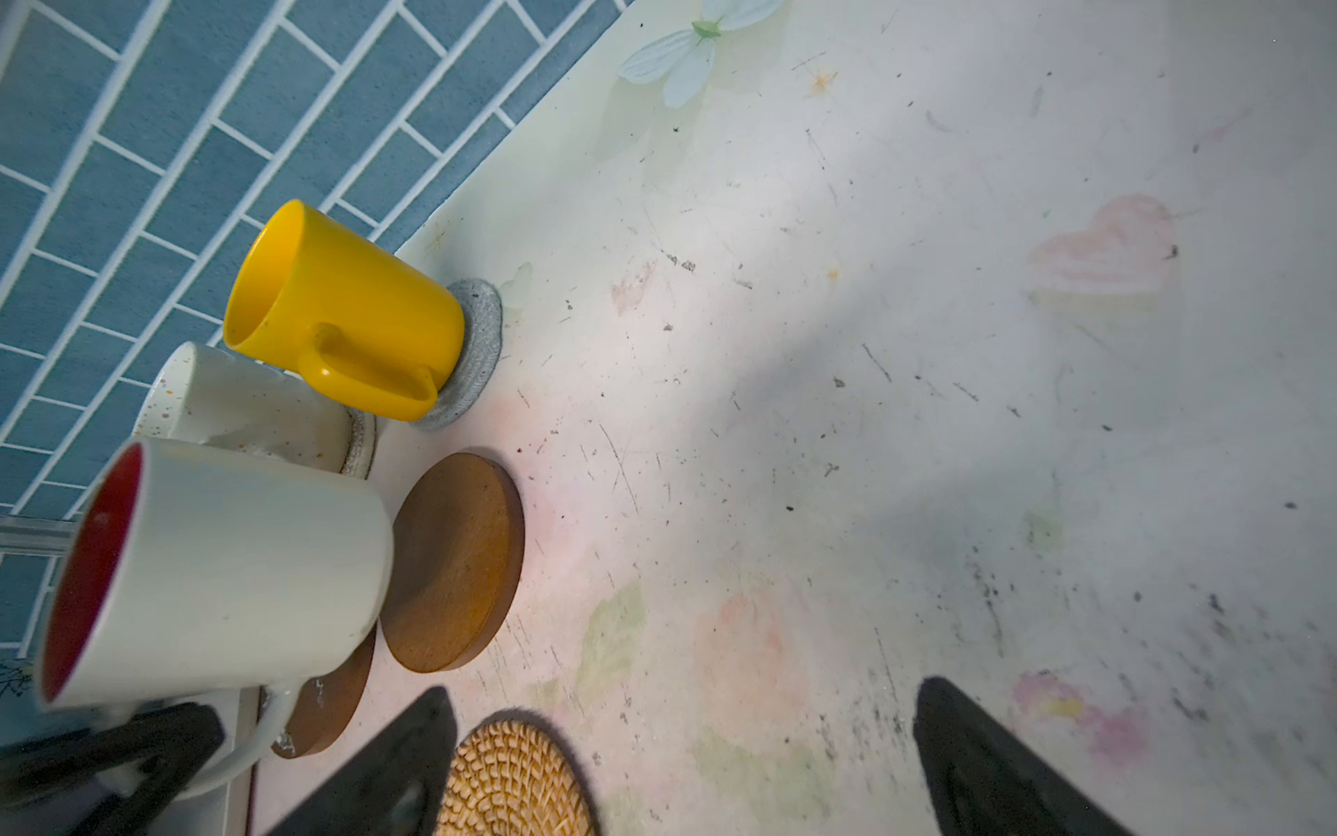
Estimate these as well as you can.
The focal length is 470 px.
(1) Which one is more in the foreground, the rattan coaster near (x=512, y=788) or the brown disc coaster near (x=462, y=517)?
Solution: the rattan coaster
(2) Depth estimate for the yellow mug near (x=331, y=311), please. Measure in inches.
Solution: 9.4 in
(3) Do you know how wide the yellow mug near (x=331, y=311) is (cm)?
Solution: 8.3 cm
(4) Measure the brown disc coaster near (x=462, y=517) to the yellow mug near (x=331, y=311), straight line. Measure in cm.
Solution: 11.8 cm
